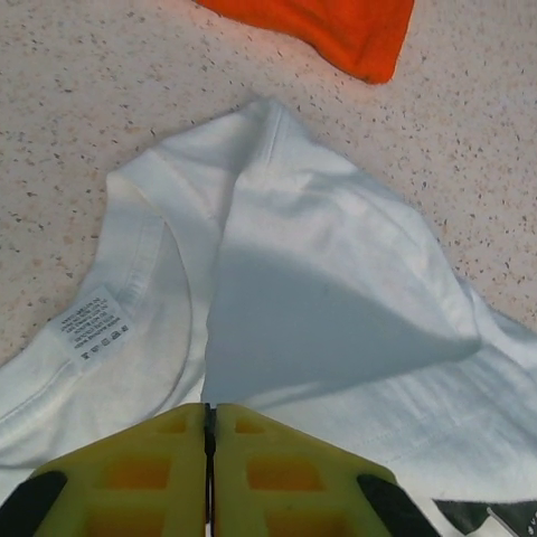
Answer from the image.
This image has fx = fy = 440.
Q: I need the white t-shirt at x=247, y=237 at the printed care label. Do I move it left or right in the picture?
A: left
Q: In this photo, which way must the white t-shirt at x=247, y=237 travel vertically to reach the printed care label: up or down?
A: down
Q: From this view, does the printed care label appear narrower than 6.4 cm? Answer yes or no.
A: yes
